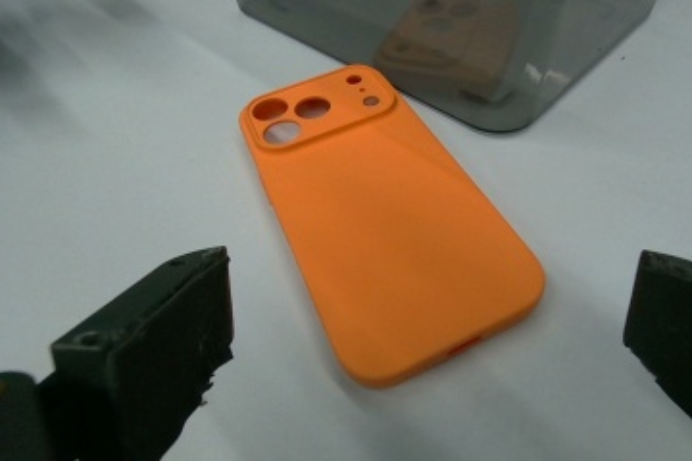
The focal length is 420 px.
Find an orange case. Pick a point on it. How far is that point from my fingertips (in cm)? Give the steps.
Where the fingertips would meet: at (419, 254), depth ~ 11.2 cm
Orange case: at (423, 275), depth ~ 14.1 cm
Forward = object depth - fingertip depth = 14.1 - 11.2 = 2.9 cm
Right of the fingertips ~ 0.4 cm
Down from the fingertips ~ 0.9 cm
Distance = sqrt(forward**2 + right**2 + down**2) = sqrt(2.9**2 + 0.4**2 + 0.9**2) = 3.1 cm
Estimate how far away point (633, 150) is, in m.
0.18
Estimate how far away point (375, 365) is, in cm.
12.5
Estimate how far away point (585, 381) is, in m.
0.13
